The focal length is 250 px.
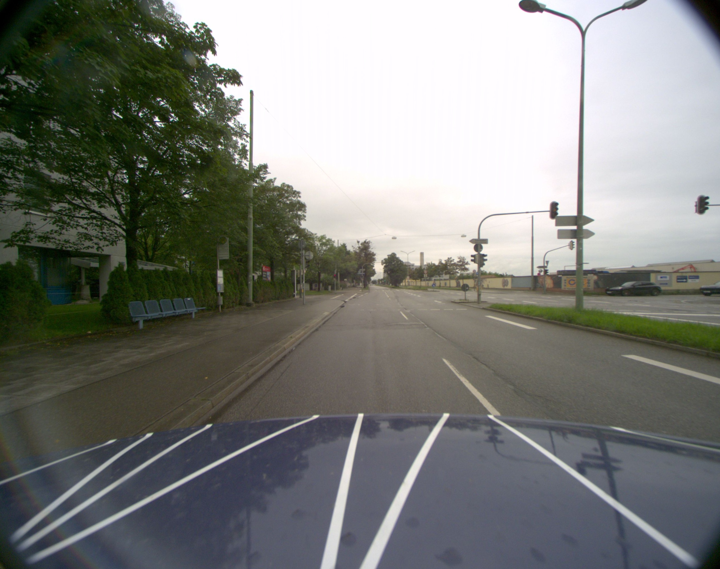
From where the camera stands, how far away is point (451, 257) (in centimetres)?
5935

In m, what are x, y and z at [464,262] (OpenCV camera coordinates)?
(20.32, -4.85, 49.91)

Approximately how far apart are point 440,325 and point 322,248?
118 feet

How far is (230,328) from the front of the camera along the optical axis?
28.2 ft

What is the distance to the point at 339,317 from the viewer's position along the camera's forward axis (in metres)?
12.6

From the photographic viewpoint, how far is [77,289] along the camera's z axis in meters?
17.9

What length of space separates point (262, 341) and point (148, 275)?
4612mm

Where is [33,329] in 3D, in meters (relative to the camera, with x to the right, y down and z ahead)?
(-6.75, 0.86, 5.20)

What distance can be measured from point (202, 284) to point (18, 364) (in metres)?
6.18

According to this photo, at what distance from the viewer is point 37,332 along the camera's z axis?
5265 mm

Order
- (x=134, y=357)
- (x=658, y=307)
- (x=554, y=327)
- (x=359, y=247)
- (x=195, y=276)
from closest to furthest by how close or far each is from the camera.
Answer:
(x=134, y=357), (x=554, y=327), (x=195, y=276), (x=658, y=307), (x=359, y=247)

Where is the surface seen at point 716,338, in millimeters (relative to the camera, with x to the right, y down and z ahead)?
(7217, 1031, 5137)

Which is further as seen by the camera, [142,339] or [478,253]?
[478,253]

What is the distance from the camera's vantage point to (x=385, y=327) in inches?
367

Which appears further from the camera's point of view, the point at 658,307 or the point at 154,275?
the point at 658,307

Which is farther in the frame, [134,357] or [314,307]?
[314,307]

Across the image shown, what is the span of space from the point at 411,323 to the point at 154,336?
8390 millimetres

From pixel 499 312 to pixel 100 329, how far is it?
14.4 metres

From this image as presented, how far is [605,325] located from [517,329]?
6.86 feet

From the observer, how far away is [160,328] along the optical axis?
26.9 ft

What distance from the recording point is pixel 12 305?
192 inches

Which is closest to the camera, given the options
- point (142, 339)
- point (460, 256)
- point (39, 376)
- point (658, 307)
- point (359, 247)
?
point (39, 376)

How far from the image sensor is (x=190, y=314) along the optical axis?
348 inches
